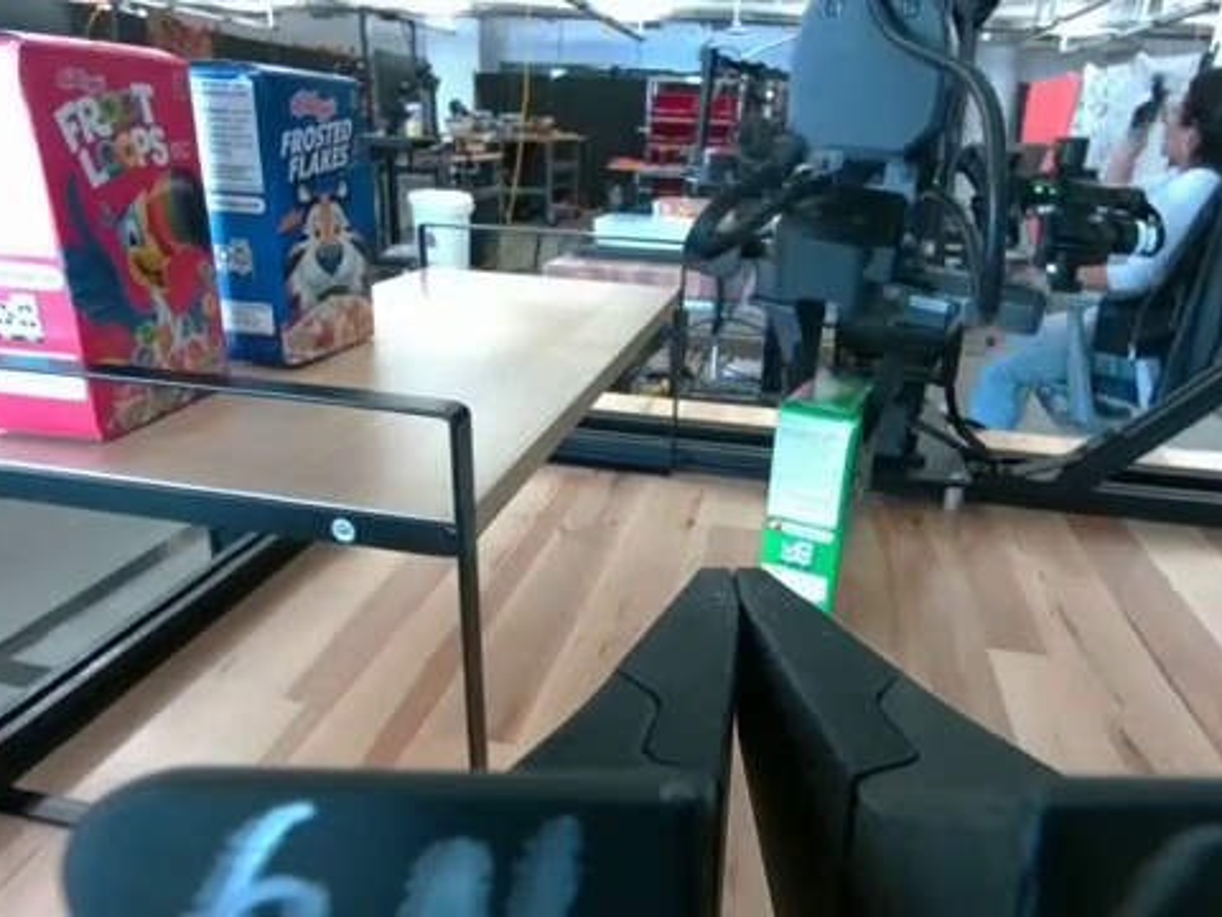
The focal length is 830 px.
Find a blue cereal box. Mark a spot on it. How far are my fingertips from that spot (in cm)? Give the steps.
Where the fingertips would meet: pixel (742, 609), depth ≈ 11.0 cm
Blue cereal box: pixel (278, 115), depth ≈ 32.5 cm
Ahead = object depth - fingertip depth = 32.5 - 11.0 = 21.5 cm
Right of the fingertips ≈ -16.4 cm
Down from the fingertips ≈ -15.8 cm
Total distance = sqrt(ahead^2 + right^2 + down^2) = sqrt(21.5^2 + (-16.4)^2 + (-15.8)^2) = 31.3 cm
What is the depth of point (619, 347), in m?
0.43
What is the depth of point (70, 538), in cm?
223.1
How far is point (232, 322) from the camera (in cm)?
35.1
